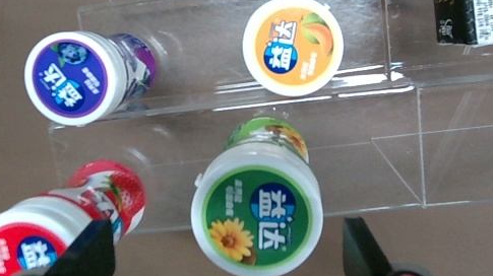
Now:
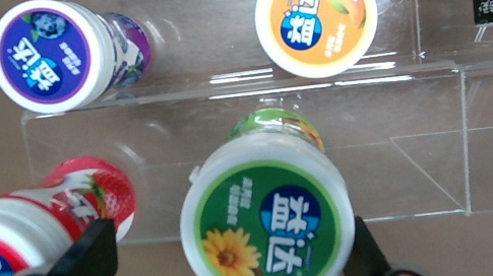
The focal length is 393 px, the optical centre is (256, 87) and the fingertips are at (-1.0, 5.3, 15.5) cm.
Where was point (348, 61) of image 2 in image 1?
[319, 82]
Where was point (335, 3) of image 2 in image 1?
[308, 35]
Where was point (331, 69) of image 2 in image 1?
[306, 89]
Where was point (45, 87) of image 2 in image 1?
[70, 104]
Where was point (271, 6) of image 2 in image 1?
[256, 37]
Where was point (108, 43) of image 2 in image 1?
[121, 65]
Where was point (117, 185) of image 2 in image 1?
[130, 184]
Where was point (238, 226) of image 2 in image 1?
[234, 216]
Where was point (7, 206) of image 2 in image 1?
[47, 202]
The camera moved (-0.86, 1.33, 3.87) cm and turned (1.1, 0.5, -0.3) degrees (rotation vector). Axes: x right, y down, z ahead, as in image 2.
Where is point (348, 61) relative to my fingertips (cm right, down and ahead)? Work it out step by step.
Same point in image 1: (319, 82)
Lens distortion: small
With the camera's turn undone = (319, 82) rotated by (-1.1, -0.5, 0.3) degrees = (315, 90)
Disparity in x = 315 - 348 = -33 px
Pixels from centre = 315 - 256 = 59 px
Depth = (focal length × move right - pixels from centre × move ahead) / disparity = (393 × (-0.86) - 59 × 3.87) / (-33) = (-337.98 - 228.33) / (-33) = -566.31 / (-33) = 17.2 cm
Right of the camera = (x - centre x) × depth / focal length = (348 - 256) × 17.2 / 393 = 4.0 cm
Down from the camera = (y - centre y) × depth / focal length = (61 - 87) × 17.2 / 393 = -1.1 cm
Offset = (right, down, depth) - fingertips = (4.0, -1.1, 17.2) - (-1.0, 5.3, 15.5) = (5.0, -6.4, 1.7) cm
Between the fingers? no
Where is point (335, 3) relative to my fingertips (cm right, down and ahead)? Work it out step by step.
Same point in image 1: (308, 35)
Lens distortion: small
With the camera's turn undone = (308, 35) rotated by (-1.1, -0.5, 0.3) degrees = (305, 43)
Disparity in y = 43 - 3 = 40 px
Pixels from centre = 43 - 87 = -44 px
Depth = (focal length × move down - pixels from centre × move ahead) / disparity = (393 × 1.33 - (-44) × 3.87) / 40 = (522.69 - (-170.28)) / 40 = 692.97 / 40 = 17.3 cm
Right of the camera = (x - centre x) × depth / focal length = (335 - 256) × 17.3 / 393 = 3.5 cm
Down from the camera = (y - centre y) × depth / focal length = (3 - 87) × 17.3 / 393 = -3.7 cm
Offset = (right, down, depth) - fingertips = (3.5, -3.7, 17.3) - (-1.0, 5.3, 15.5) = (4.5, -9.0, 1.8) cm
Between the fingers? no
